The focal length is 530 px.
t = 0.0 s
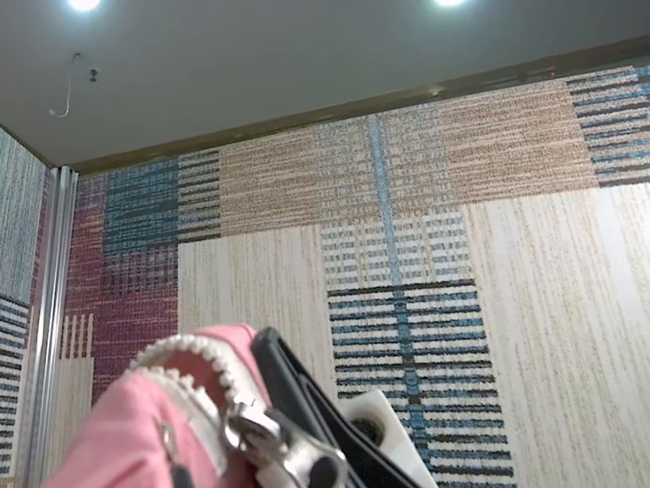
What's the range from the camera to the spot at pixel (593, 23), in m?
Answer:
2.46 m.
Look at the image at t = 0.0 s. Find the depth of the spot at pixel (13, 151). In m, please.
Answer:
0.68 m.
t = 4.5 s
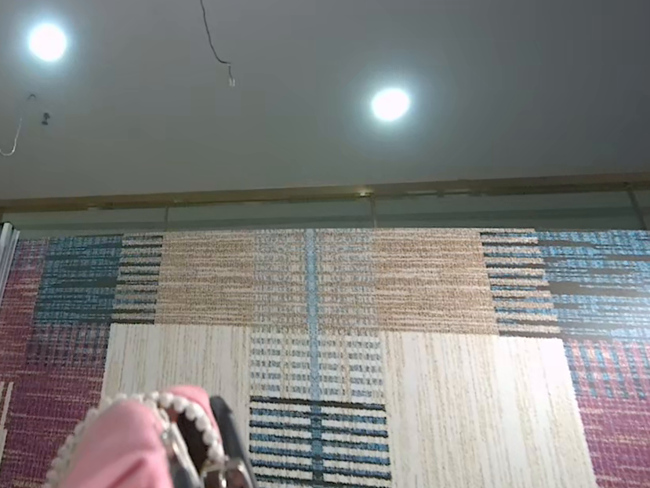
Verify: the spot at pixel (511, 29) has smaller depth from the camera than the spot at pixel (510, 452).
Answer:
No.
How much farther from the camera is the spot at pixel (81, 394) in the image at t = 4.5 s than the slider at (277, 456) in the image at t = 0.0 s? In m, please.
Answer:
0.56 m.
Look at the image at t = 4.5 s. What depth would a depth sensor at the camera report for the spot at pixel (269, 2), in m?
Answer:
1.77 m.
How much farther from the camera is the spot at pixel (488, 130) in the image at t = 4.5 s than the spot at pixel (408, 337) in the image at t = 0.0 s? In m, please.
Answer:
1.82 m.
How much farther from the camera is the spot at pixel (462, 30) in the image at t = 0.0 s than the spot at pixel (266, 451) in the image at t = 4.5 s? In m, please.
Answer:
1.70 m.
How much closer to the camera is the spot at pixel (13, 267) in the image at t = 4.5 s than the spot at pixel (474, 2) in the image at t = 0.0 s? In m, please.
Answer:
1.48 m.
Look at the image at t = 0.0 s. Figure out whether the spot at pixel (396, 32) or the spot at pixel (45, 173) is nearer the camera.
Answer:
The spot at pixel (45, 173).
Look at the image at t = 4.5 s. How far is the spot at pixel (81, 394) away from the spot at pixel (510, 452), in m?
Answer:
0.52 m.
